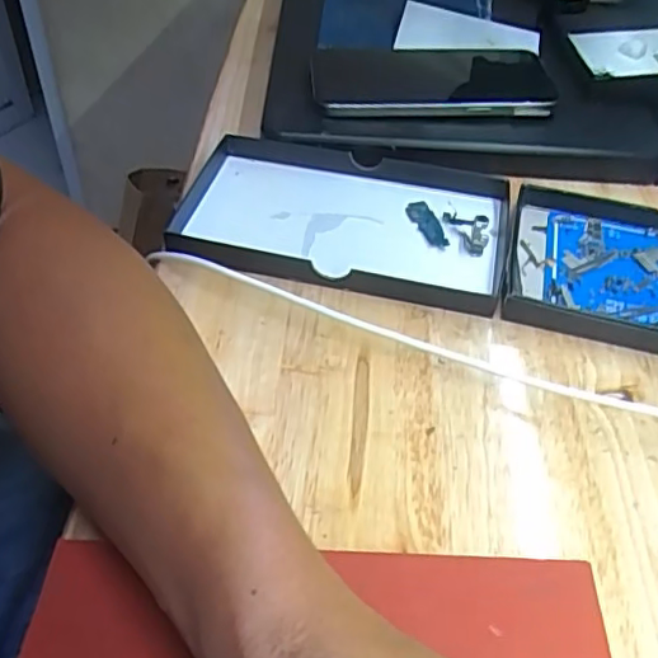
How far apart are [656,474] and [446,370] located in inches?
3.89

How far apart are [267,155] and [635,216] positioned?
0.220 metres

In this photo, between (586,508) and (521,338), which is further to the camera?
(521,338)

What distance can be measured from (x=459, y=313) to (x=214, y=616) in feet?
0.727

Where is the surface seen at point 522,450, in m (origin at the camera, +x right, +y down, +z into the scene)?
(0.083, 0.051, 0.303)

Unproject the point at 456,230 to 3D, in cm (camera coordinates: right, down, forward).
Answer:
(7.3, -5.6, 40.2)

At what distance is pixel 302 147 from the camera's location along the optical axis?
433 millimetres

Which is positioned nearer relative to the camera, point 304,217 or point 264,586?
point 264,586

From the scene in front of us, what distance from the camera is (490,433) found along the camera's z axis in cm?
31.1

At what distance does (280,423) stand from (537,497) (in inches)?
4.38

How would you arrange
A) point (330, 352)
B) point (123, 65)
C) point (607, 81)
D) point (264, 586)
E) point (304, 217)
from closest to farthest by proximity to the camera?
point (264, 586) → point (330, 352) → point (304, 217) → point (607, 81) → point (123, 65)

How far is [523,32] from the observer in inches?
20.07

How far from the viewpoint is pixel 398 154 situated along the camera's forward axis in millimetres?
434

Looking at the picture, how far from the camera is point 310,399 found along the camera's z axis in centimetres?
32.1

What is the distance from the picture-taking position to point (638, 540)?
0.912 ft

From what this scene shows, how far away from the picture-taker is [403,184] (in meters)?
0.429

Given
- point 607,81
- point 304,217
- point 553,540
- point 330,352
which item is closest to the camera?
point 553,540

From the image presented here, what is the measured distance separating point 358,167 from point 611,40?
238mm

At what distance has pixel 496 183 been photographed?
0.421m

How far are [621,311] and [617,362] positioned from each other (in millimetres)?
28

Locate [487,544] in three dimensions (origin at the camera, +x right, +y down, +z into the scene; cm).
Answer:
(6.1, 8.2, 27.4)

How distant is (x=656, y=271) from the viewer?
378mm

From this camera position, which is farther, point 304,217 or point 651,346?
point 304,217
